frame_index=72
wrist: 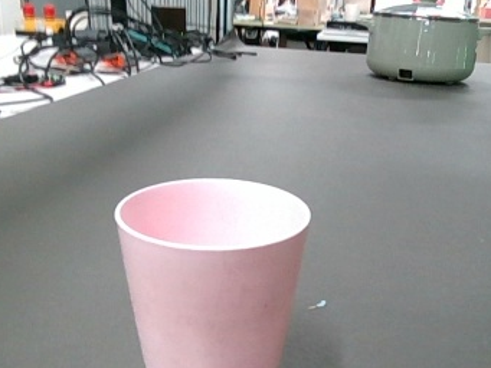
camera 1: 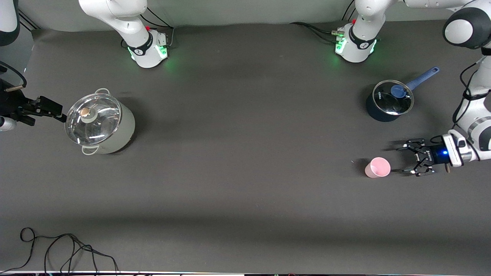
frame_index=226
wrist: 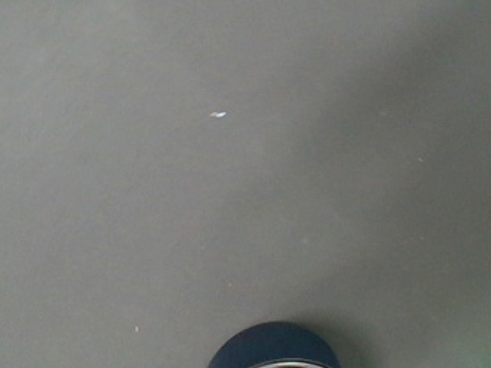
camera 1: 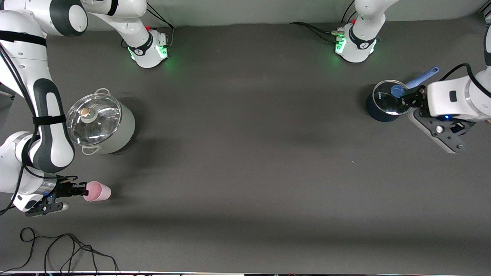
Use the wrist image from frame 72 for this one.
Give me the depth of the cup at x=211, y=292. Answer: roughly 7.7 inches
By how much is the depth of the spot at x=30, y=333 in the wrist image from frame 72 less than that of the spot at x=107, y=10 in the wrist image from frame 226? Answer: 9.2 inches
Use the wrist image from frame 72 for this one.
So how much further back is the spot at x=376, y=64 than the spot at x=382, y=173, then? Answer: roughly 27.4 inches
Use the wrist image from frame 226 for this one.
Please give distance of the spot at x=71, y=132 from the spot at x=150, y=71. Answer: roughly 3.8 inches
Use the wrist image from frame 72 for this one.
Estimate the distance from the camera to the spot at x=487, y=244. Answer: roughly 15.6 inches
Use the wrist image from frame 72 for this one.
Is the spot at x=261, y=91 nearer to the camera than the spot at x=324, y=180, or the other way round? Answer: the spot at x=324, y=180
